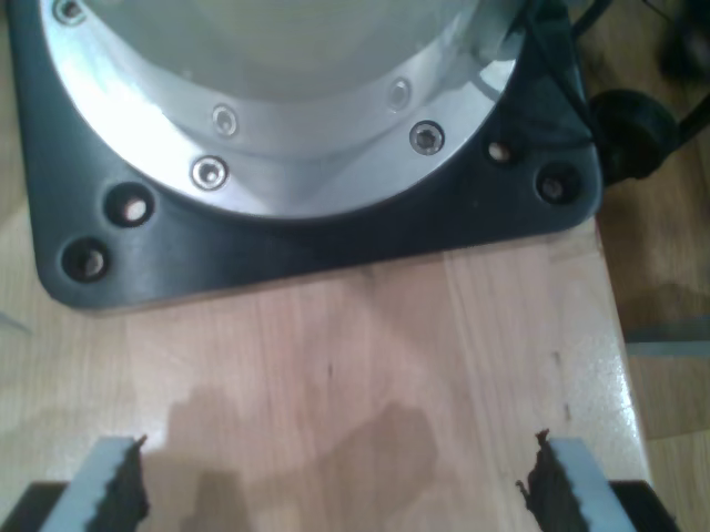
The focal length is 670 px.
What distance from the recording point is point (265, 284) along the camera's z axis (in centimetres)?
17.8

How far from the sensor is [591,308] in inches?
7.15

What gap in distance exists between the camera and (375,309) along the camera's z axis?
179 millimetres

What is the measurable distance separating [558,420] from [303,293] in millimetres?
75

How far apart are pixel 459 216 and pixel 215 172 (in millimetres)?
64

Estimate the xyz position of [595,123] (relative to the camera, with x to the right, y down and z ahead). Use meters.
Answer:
(0.062, -0.038, 0.178)

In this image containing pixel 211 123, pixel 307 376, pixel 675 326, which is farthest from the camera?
pixel 675 326

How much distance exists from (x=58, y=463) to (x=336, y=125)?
0.358ft

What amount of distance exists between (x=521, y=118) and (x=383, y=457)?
0.318 ft

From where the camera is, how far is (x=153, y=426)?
17.3 centimetres

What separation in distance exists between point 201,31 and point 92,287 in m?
0.082

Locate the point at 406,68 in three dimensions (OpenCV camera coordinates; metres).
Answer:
(0.011, -0.043, 0.145)

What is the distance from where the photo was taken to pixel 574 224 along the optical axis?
17.9 cm

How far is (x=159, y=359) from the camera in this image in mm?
175

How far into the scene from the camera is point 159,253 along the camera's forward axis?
17.3cm

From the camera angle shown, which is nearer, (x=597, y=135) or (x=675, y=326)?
(x=597, y=135)

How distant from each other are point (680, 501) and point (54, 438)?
0.939 m

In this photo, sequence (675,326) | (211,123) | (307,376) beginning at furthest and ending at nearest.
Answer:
(675,326) → (307,376) → (211,123)

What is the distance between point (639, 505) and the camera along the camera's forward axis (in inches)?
4.66

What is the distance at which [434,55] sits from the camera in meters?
0.149

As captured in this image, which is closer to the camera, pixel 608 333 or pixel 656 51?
pixel 608 333

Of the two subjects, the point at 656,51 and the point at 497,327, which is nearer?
the point at 497,327

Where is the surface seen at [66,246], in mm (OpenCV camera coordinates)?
(-73, -6, 172)
